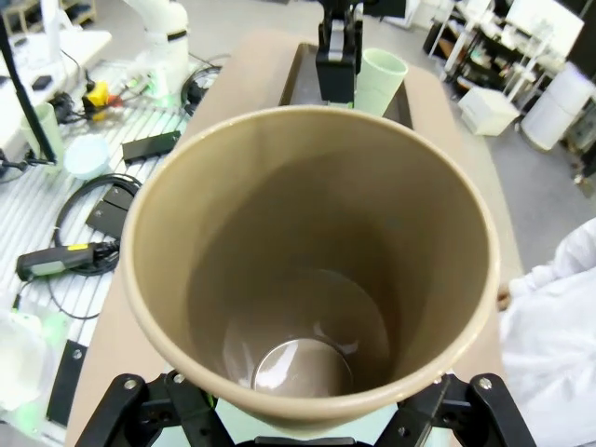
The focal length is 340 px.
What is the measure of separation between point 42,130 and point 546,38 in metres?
3.217

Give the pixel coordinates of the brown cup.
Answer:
(312, 270)

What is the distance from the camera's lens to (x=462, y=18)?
2.531 m

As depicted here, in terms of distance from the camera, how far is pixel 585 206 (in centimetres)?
223.1

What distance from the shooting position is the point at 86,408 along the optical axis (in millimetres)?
314

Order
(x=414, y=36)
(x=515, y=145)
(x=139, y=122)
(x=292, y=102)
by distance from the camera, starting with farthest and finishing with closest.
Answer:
(x=414, y=36) > (x=515, y=145) > (x=139, y=122) > (x=292, y=102)

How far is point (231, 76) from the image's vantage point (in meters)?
0.704

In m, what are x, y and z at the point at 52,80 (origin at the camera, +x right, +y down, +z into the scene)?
(-0.742, -0.448, 0.732)

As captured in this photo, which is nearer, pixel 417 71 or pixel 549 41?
pixel 417 71

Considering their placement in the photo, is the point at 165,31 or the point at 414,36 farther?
the point at 414,36

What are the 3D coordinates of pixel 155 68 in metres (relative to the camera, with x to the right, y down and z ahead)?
(-0.387, -0.427, 0.756)

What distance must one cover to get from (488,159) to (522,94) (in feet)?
3.501

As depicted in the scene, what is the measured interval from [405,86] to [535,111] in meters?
2.450

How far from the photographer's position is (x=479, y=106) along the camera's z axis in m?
2.178

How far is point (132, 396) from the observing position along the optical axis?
0.271 feet

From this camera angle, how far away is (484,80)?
8.159 feet

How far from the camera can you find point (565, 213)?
2082mm

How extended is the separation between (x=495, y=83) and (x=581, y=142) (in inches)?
52.71
